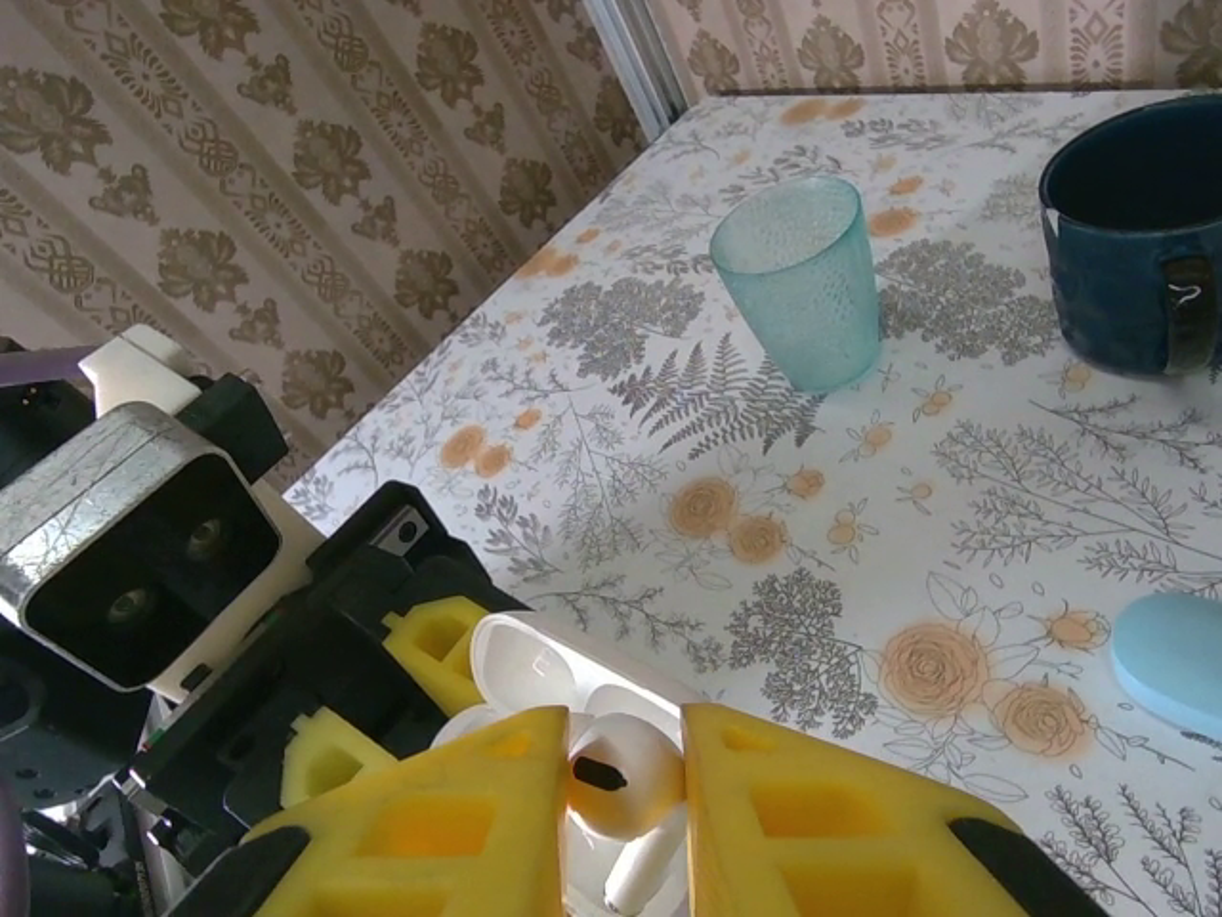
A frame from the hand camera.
Measure the width of the teal cup from the image.
Answer: 0.067 meters
What is the length of the teal cup at its widest or tallest, whichever is longer?
Answer: 0.111 meters
Depth reading at the teal cup?
Answer: 0.386 meters
